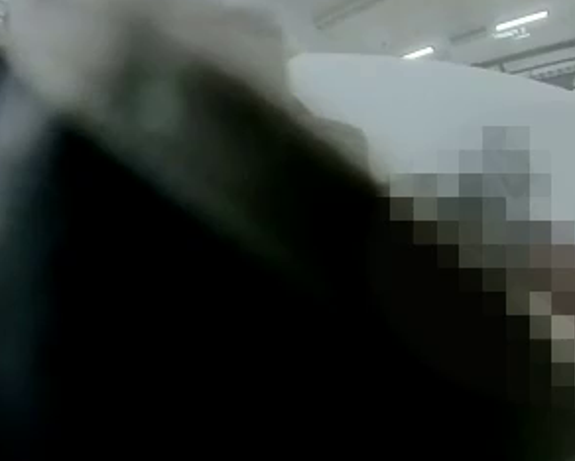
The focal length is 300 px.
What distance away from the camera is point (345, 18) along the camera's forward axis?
540.1 centimetres

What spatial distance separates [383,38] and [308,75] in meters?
3.64

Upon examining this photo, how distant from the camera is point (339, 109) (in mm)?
3196

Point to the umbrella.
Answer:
(178,365)

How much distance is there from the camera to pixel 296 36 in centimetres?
494.0

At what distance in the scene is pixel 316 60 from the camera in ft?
11.01

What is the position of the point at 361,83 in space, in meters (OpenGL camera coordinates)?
(0.834, 1.460, -3.068)

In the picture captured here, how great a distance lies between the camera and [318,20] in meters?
5.41

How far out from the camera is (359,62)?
10.076 ft

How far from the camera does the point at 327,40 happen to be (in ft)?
19.20

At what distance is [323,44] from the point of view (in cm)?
574.3

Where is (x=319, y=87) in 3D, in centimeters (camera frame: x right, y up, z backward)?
(44.3, 157.0, -332.8)
